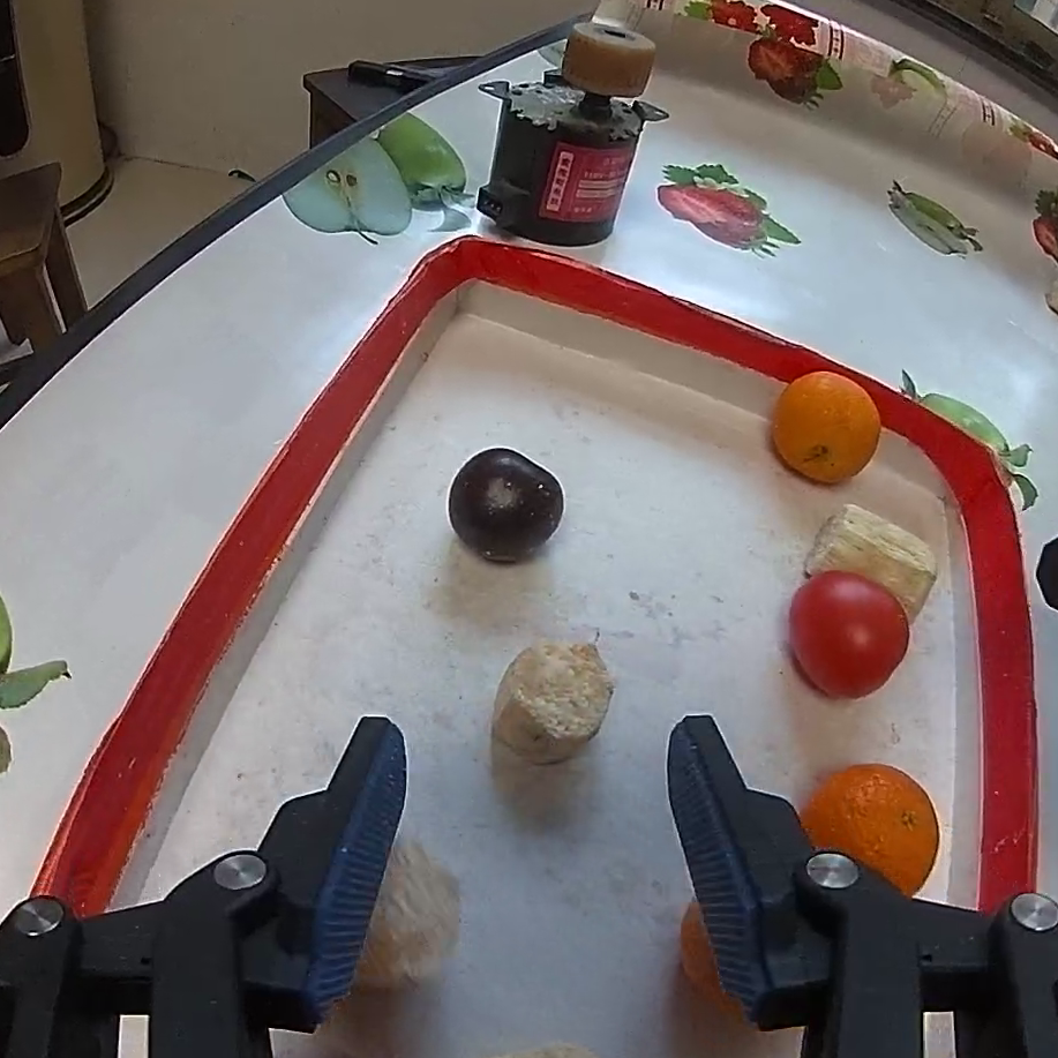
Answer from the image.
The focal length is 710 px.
Prompt: In top-left-origin pixel coordinates, would checking whether the y of the dark plum exceeds the y of the beige chunk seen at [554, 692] return true?
A: no
B: yes
Response: A

Prompt: Rotate this image 180 degrees: would the dark plum then appear higher than the beige chunk?
A: no
B: yes
Response: A

Prompt: Does the red-rimmed white tray seen at [336, 578] come before or after the image centre in a right-to-left scan?
A: after
B: before
Response: A

